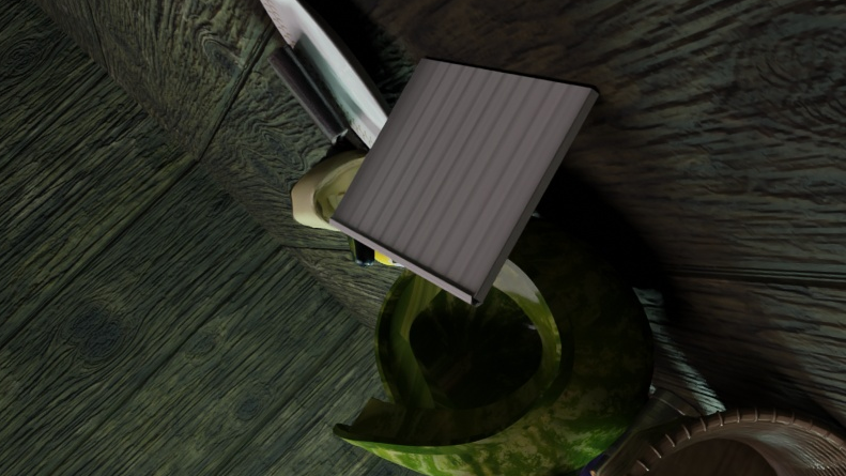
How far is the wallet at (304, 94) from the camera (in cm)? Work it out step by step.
Edges: (274, 50), (341, 138)
Actual size ≈ 10.9 cm
Size in the image = √((341 - 274)² + (138 - 50)²) = 111 px
Focal length ≈ 980 px
Depth = focal length × actual size / size in the image = 980 × 10.9 / 111 = 96.2 cm
